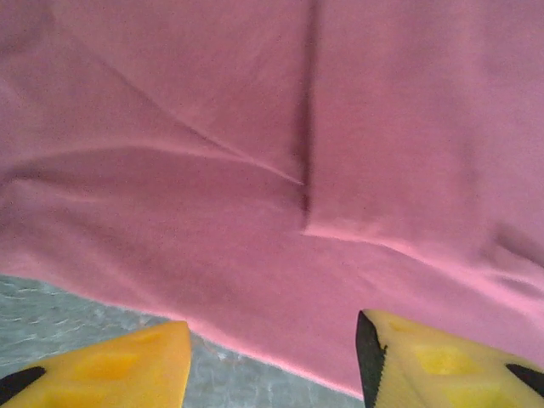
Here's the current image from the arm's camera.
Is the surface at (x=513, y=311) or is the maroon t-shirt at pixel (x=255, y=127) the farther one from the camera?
the surface at (x=513, y=311)

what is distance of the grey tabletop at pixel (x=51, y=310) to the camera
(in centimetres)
approximately 13.7 cm

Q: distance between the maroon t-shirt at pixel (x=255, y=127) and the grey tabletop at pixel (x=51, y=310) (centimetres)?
approximately 11.3 cm

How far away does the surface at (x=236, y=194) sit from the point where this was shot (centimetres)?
approximately 12.9 cm

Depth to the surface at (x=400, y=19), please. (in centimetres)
approximately 11.4 cm

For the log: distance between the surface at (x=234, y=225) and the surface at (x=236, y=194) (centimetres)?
approximately 1.3 cm

